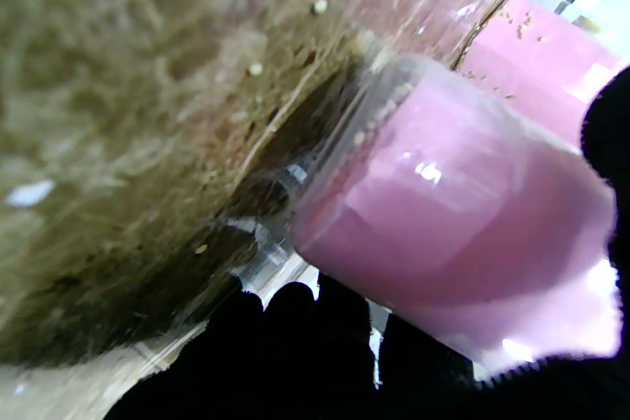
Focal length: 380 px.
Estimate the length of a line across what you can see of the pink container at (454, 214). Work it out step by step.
Real size ≈ 5.4 cm
Edges: (421, 328), (540, 127)
Size in the image = sqrt((540 - 421)^2 + (328 - 127)^2) = 234 px
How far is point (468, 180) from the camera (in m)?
0.076
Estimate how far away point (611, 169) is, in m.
0.063
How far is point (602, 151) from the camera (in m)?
0.065
